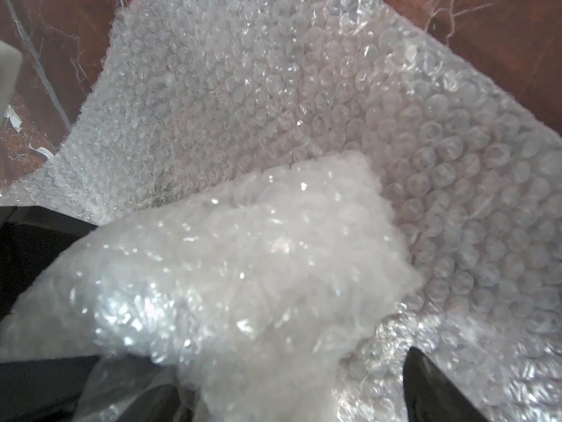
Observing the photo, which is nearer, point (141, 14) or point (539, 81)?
point (539, 81)

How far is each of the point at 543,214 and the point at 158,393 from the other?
15.9cm

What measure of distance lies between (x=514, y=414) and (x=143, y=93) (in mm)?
274

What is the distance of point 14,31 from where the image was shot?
261mm

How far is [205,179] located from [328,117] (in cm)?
8.6

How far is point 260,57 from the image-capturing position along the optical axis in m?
0.161

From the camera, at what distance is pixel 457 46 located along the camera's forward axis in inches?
4.84

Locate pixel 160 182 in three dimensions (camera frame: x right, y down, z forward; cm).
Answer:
(-8.3, -1.9, 19.7)

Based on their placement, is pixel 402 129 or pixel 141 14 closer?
pixel 402 129

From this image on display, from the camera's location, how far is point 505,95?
116mm

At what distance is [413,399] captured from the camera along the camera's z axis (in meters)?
0.085

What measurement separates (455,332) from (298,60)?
15.6cm

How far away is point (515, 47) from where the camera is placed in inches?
4.49

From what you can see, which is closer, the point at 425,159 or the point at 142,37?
the point at 425,159

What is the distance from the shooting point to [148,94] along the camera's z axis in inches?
7.83

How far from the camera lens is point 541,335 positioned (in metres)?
0.116

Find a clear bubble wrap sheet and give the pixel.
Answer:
(467, 157)

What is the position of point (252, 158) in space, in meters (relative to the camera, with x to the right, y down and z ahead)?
(-0.017, -0.030, 0.171)
